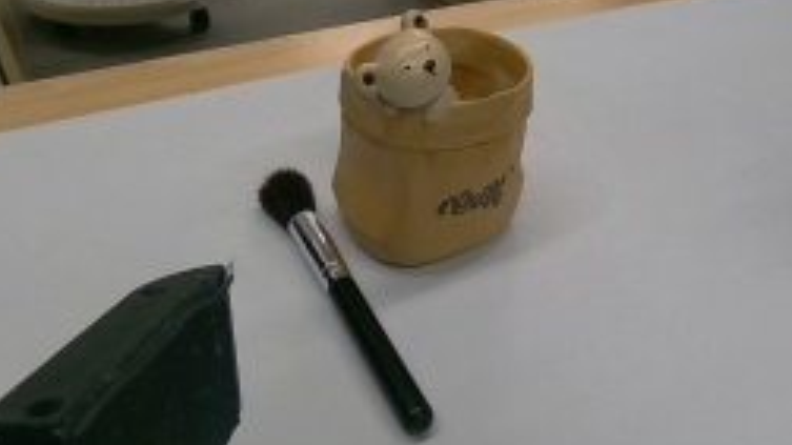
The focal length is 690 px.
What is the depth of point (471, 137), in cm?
26.2
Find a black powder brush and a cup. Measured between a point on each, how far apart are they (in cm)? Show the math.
Black powder brush: pixel (342, 298), depth ≈ 26.8 cm
Cup: pixel (433, 149), depth ≈ 25.9 cm
Gap across the image ≈ 6.7 cm
Depth gap = 26.8 - 25.9 = 0.9 cm
Total distance = √(gap across the image² + depth gap²) = √(6.7² + 0.9²) = 6.8 cm
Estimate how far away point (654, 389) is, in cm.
25.5
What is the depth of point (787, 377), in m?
0.26
